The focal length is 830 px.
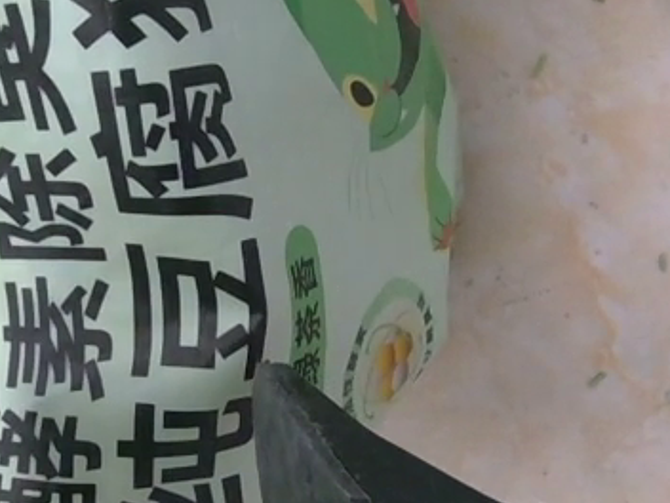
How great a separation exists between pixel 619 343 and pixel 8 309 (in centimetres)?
21.8

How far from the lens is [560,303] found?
29.7 cm

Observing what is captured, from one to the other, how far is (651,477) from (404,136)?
6.58 inches

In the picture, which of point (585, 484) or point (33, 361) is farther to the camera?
point (585, 484)

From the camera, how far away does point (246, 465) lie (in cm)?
15.3

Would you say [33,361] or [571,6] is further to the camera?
[571,6]

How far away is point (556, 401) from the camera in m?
0.30

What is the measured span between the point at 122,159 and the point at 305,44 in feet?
0.13

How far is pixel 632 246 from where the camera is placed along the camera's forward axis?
0.30 m

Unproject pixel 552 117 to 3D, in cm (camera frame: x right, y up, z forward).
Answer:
(7.1, 4.5, 30.1)

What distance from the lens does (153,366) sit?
0.460 ft

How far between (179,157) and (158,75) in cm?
1.4

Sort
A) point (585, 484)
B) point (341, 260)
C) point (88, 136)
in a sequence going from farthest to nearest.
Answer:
point (585, 484) → point (341, 260) → point (88, 136)

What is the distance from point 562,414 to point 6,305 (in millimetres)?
210

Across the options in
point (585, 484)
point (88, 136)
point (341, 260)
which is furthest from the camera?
point (585, 484)

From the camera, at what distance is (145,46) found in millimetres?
125

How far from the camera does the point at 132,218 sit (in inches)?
5.29

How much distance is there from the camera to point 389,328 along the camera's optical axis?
0.19 m

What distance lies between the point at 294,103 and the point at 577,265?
0.577ft

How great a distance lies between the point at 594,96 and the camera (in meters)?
0.30

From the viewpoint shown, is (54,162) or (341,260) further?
(341,260)

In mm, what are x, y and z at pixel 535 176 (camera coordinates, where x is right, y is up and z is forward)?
(65, 25, 301)

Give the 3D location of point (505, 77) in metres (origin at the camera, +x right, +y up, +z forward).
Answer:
(0.056, 0.060, 0.303)
